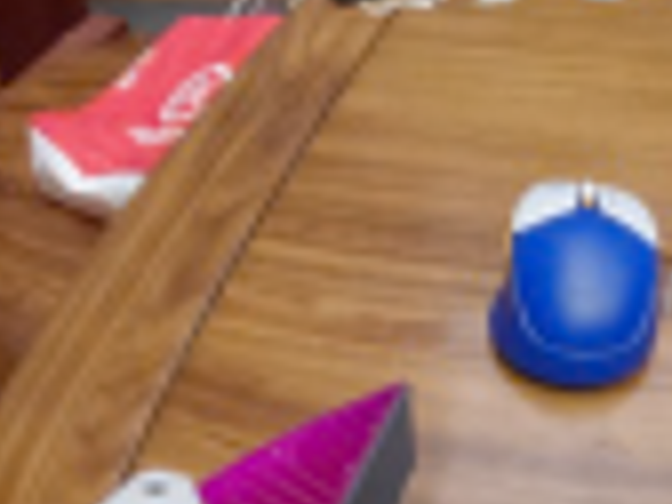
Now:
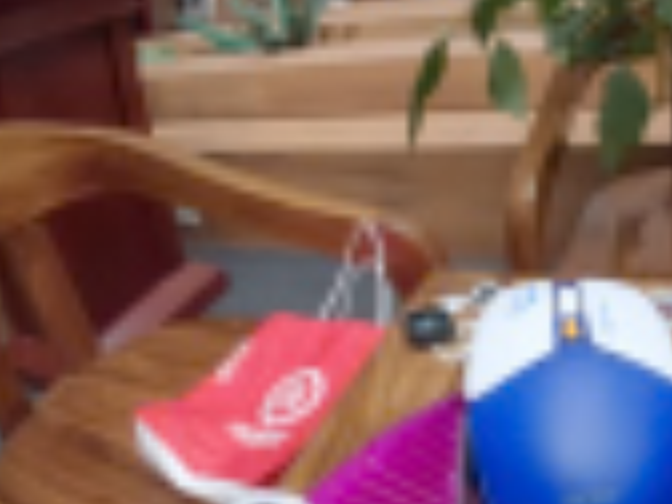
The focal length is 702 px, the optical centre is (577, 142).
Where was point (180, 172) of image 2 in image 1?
out of view
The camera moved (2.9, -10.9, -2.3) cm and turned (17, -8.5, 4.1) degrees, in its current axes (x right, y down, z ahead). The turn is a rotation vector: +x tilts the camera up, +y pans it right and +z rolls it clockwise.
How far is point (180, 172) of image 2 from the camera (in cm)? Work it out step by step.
In image 1: out of view, so can't triangulate
Depth by eye: about 85.5 cm
